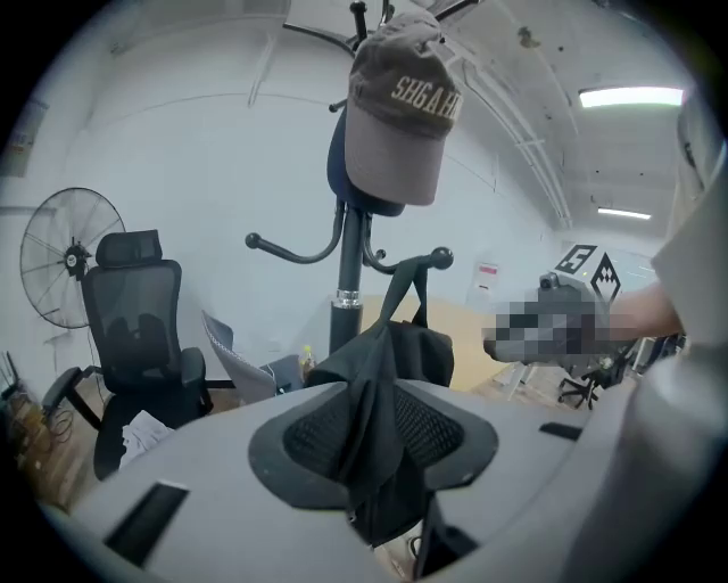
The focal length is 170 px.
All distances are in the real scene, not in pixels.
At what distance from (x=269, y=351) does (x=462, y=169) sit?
2472 millimetres

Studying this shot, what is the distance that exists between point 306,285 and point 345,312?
959 millimetres

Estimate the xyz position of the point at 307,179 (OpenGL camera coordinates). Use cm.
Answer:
(-37.2, 73.2, -95.8)

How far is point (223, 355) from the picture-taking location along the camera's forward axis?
0.39m

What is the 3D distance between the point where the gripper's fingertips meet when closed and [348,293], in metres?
0.15

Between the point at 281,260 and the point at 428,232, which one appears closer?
the point at 281,260

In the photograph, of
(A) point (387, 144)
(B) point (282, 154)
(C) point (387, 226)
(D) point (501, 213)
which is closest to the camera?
(A) point (387, 144)

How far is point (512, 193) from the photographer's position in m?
1.89

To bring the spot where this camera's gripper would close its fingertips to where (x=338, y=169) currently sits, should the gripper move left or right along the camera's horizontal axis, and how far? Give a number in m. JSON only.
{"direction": "left", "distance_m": 0.041}

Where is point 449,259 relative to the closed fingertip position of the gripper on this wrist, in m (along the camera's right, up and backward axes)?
(0.068, 0.084, -0.034)

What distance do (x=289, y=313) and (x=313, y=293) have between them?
0.722 ft

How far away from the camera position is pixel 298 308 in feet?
3.74

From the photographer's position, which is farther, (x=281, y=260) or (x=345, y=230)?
(x=281, y=260)

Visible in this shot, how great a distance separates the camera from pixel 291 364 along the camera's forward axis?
2.823 ft

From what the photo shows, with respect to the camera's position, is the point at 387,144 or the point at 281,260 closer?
the point at 387,144

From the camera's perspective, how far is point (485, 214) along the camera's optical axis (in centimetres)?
171.6

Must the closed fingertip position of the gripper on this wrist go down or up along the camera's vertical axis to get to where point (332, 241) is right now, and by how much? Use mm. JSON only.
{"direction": "up", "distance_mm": 123}

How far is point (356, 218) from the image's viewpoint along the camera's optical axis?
214 millimetres

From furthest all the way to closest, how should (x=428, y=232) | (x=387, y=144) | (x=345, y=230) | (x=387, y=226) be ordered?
(x=428, y=232)
(x=387, y=226)
(x=345, y=230)
(x=387, y=144)

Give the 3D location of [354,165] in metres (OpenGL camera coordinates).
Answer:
(-0.012, 0.142, -0.166)

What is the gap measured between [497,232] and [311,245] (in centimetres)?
232.5

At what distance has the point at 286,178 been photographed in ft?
2.97

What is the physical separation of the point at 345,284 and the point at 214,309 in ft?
3.85

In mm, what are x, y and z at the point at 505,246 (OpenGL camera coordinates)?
(2031, 671, -2037)

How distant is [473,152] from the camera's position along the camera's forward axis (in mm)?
1444

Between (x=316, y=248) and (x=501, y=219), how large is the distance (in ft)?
7.91

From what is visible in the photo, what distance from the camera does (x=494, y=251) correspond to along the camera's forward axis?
192.6cm
